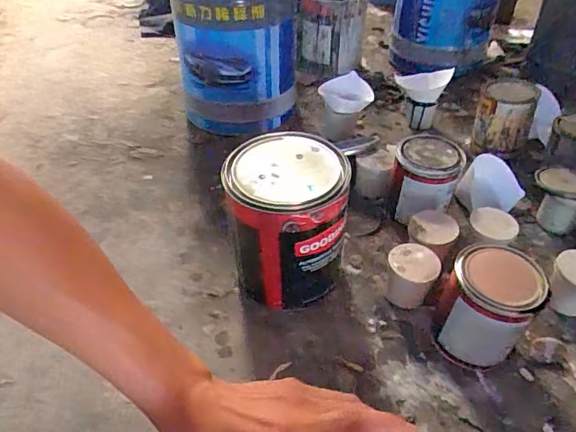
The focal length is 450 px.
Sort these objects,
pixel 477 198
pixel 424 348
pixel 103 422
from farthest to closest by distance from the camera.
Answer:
1. pixel 477 198
2. pixel 424 348
3. pixel 103 422

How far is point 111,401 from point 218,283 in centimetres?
21.6

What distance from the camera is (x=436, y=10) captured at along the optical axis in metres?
1.023

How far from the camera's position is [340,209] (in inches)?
22.71

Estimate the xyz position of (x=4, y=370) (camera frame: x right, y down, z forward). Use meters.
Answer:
(-0.375, 0.204, 0.599)

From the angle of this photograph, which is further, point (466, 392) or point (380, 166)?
point (380, 166)

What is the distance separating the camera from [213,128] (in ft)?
3.289

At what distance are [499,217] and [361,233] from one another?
0.214 meters

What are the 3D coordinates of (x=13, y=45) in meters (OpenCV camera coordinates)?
(-0.816, -0.508, 1.347)

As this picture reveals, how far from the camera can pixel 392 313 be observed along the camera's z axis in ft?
2.146

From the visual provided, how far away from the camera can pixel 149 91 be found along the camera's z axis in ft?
3.775

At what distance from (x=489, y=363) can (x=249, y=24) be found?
69.0 centimetres

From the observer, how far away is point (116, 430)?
1.766 feet

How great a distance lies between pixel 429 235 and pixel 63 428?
53.6 cm

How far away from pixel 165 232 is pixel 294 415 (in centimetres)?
54.2

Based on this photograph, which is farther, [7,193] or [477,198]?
[477,198]

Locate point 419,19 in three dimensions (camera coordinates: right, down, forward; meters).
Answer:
(0.308, -0.460, 1.062)

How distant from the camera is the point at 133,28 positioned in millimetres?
1483

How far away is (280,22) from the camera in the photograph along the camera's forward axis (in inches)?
33.90

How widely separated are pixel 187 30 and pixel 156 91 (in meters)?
0.314

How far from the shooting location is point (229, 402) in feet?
1.051

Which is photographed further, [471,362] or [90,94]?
[90,94]

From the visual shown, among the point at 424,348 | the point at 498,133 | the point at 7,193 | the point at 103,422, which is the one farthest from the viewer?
the point at 498,133
